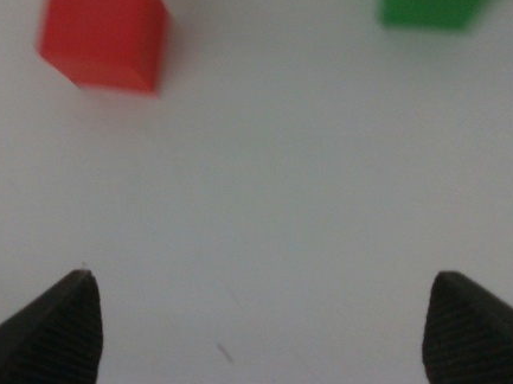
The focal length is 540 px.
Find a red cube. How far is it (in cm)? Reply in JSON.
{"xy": [107, 17], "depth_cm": 26.9}
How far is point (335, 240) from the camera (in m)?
0.30
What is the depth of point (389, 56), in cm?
31.3
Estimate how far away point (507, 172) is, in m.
0.30
